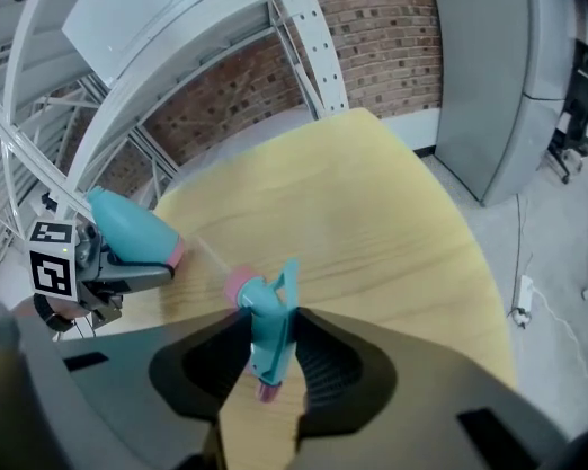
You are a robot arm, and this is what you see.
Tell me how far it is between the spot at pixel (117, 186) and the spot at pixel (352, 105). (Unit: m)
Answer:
1.977 m
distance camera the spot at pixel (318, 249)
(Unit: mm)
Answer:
178 mm
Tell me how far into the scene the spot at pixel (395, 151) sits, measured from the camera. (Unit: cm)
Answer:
20.2 cm
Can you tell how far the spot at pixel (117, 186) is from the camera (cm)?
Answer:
102.1 cm
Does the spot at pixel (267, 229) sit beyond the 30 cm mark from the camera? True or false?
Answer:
False
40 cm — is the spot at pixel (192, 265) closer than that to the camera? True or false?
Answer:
True
